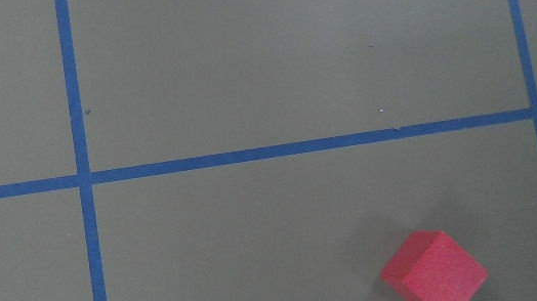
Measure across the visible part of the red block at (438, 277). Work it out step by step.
Physical size ~ 6.4 cm
Opposite edges: (400, 247), (467, 300)
Apparent size = sqrt((467 - 400)**2 + (300 - 247)**2) = 85 px
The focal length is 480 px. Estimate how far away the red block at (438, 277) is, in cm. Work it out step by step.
Distance = focal length * physical size / apparent size = 480 * 6.4 / 85 = 36.1 cm
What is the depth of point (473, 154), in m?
0.422
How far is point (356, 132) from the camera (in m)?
0.413
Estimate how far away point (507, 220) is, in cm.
41.9
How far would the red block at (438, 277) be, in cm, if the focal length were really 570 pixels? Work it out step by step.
Distance = focal length * physical size / apparent size = 570 * 6.4 / 85 = 42.9 cm
